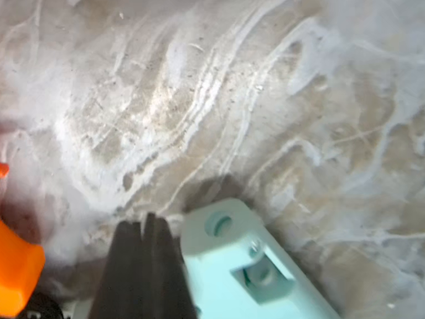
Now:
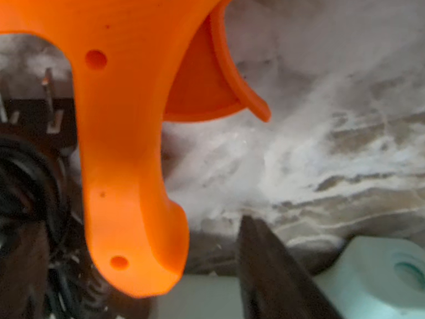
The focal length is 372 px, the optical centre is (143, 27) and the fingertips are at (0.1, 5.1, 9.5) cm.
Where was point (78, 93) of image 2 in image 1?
out of view
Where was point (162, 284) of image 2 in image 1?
[18, 301]
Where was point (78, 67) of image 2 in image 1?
out of view
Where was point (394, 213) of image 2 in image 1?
[191, 177]
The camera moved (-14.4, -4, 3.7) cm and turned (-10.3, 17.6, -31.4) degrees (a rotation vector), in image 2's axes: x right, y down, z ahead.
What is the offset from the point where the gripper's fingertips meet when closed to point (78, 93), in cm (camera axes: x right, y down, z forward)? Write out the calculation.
Same point in image 1: out of view, so can't triangulate
Estimated depth ≈ 8.1 cm
Right of the camera = (x - centre x) · depth / focal length = (78 - 143) · 8.1 / 372 = -1.4 cm
Down from the camera = (y - centre y) · depth / focal length = (93 - 27) · 8.1 / 372 = 1.4 cm
Offset = (right, down, depth) - fingertips = (-1.4, 1.4, 8.1) - (0.1, 5.1, 9.5) = (-1.5, -3.7, -1.4) cm
Would closing now pinch that exact spot? no
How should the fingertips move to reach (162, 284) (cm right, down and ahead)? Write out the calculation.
Same point in image 1: (18, 301)
Lens distortion: small
With the camera's turn undone = (18, 301) rotated by (10.3, -17.6, 31.4) degrees = (-235, 114)
Disparity in x = -235 - 162 = -397 px
Pixels from centre = -235 - 143 = -378 px
Depth = (focal length · move right - pixels from centre · move ahead) / disparity = (372 · (-14.4) - (-378) · 3.7) / (-397) = (-5356.8 - (-1398.6)) / (-397) = -3958.2 / (-397) = 10.0 cm
Right of the camera ≈ 0.5 cm
Down from the camera ≈ 6.4 cm
Offset = (right, down, depth) - fingertips = (0.5, 6.4, 10.0) - (0.1, 5.1, 9.5) = (0.4, 1.3, 0.5) cm
Would closing now pinch that exact spot? maybe
